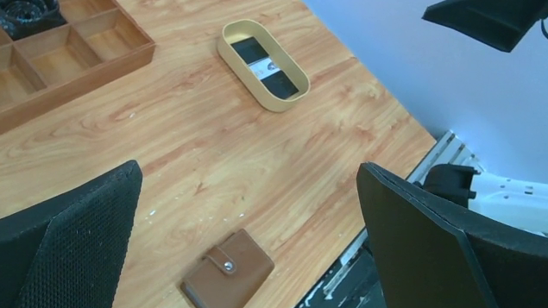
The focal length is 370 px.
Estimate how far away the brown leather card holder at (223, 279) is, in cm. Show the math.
Real size ~ 7.6 cm
Edges: (204, 255), (250, 297)
Size in the image = sqrt((250 - 204)**2 + (297 - 255)**2) = 62 px
Distance = focal length * real size / size in the image = 370 * 7.6 / 62 = 45.4 cm
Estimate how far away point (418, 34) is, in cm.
79.0
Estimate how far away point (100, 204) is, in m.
0.11
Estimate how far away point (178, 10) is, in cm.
71.3
